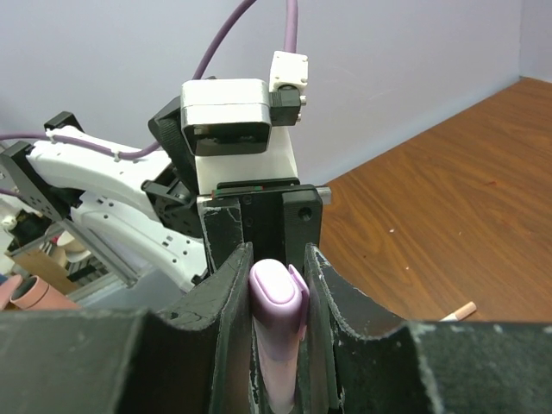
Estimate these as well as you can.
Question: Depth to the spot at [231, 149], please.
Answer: 18.2 centimetres

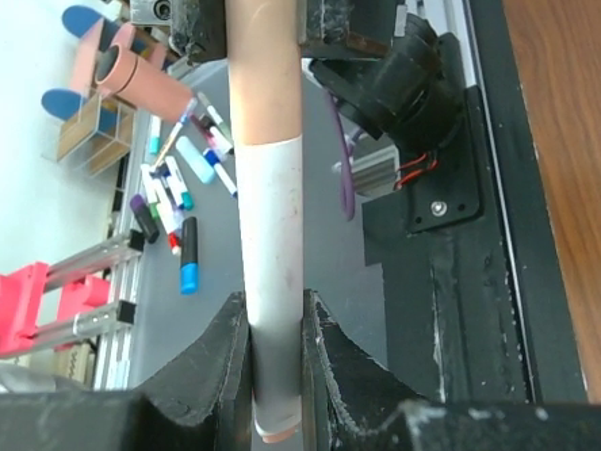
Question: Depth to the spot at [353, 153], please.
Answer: 55.9 centimetres

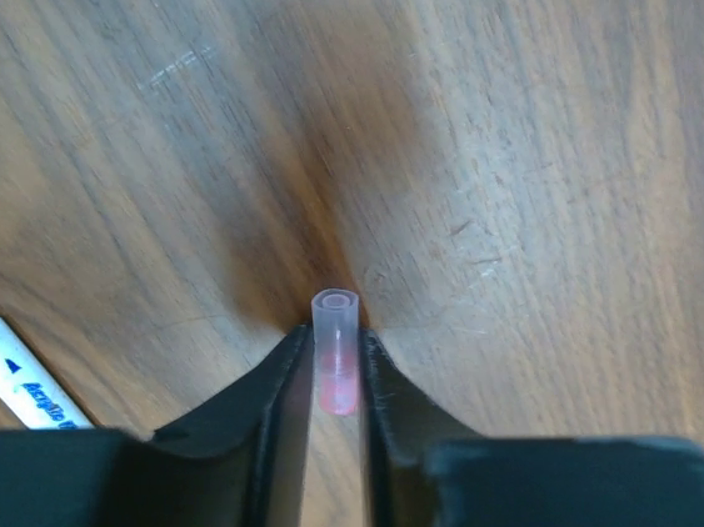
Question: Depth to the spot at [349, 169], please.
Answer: 13.1 centimetres

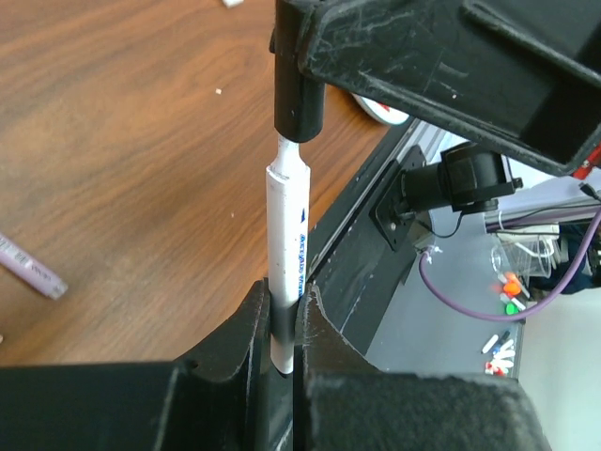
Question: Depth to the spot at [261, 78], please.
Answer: 36.6 centimetres

